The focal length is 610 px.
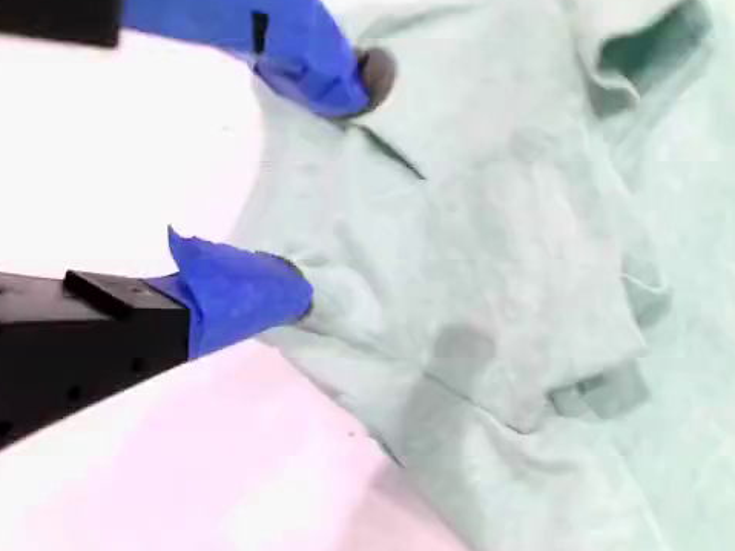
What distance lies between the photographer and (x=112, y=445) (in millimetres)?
273

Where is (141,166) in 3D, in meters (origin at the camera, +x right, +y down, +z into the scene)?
(-0.119, -0.057, 0.318)

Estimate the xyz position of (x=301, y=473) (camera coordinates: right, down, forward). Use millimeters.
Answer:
(-24, 71, 212)

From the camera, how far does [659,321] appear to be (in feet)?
0.534

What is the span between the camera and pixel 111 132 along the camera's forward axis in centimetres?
34.5

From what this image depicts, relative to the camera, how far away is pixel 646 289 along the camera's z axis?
0.528ft

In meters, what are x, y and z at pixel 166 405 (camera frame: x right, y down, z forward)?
(-0.089, 0.058, 0.261)

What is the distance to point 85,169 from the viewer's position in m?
0.344

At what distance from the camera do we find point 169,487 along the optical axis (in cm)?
24.5

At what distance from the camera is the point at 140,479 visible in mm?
256

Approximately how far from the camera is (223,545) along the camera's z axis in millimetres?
221

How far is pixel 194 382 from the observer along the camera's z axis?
25.6cm
